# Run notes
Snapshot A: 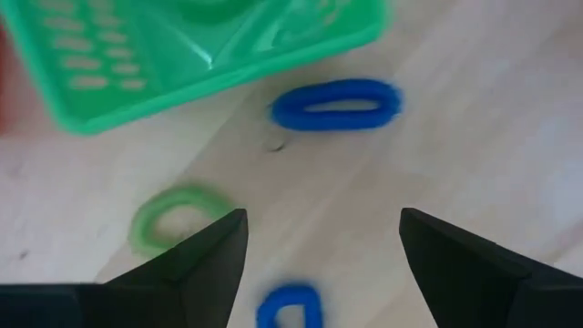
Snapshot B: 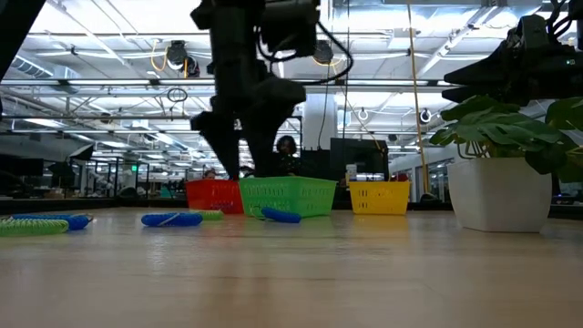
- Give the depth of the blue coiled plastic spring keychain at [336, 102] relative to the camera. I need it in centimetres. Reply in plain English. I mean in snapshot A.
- Close to 14.9 cm.
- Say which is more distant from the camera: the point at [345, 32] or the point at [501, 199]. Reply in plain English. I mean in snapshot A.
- The point at [501, 199] is deeper.
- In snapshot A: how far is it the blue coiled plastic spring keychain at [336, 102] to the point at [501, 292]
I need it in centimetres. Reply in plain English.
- Somewhere around 10.8 cm.
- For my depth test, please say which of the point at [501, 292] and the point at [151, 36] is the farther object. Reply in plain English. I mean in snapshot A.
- Looks like the point at [151, 36].
